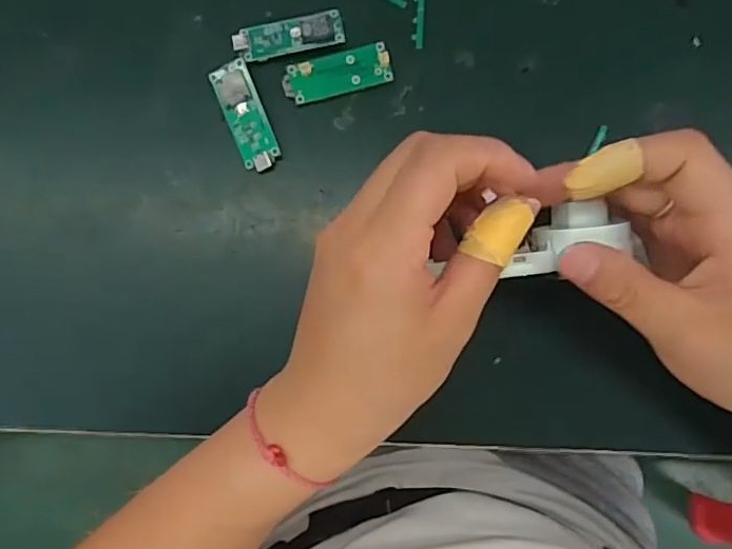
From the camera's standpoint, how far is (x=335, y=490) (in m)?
0.382

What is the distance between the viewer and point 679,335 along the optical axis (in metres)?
0.219

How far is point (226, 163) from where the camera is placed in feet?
0.949

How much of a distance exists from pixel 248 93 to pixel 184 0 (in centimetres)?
5.6

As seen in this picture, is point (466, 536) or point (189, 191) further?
point (466, 536)

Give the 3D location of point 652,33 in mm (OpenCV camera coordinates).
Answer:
(138, -116, 305)

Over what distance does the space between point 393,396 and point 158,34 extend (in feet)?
0.676

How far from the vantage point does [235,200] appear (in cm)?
29.0

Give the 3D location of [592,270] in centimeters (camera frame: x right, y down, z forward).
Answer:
(8.2, -0.1, 22.4)

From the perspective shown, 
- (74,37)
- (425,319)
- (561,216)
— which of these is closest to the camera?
(425,319)

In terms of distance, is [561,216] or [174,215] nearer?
[561,216]

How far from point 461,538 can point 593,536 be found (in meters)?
0.112

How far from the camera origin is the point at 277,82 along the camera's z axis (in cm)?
28.8

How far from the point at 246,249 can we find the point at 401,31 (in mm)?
128

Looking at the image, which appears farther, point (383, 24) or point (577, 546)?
point (577, 546)

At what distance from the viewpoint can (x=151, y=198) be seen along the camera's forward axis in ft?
0.946

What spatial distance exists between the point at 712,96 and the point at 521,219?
0.162 metres

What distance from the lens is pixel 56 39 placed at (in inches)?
11.21

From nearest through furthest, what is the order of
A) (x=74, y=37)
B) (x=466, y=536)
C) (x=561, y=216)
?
(x=561, y=216) → (x=74, y=37) → (x=466, y=536)

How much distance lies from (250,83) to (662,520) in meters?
1.099

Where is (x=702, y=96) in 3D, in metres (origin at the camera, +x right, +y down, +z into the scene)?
(0.165, -0.087, 0.309)

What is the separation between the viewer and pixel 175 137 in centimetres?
28.9

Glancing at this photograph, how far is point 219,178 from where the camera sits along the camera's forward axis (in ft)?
0.949
